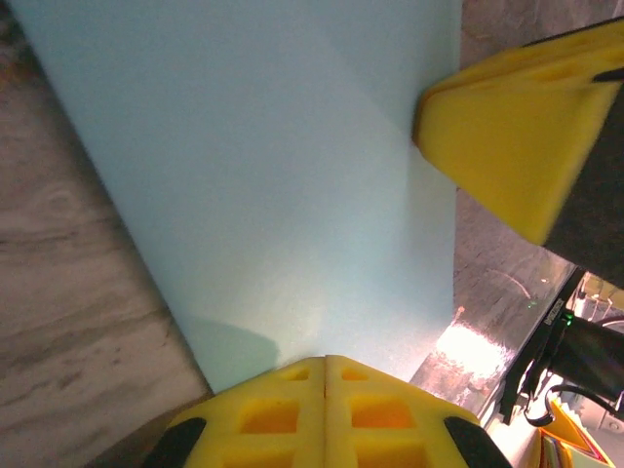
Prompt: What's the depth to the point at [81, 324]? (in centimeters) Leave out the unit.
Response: 5.3

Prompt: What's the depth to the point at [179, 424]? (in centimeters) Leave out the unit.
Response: 6.2

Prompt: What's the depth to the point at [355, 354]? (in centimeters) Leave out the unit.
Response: 11.3

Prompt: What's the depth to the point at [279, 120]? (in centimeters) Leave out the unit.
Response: 6.8

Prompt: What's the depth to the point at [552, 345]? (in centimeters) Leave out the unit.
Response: 35.4

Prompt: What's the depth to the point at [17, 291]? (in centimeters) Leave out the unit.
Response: 4.6

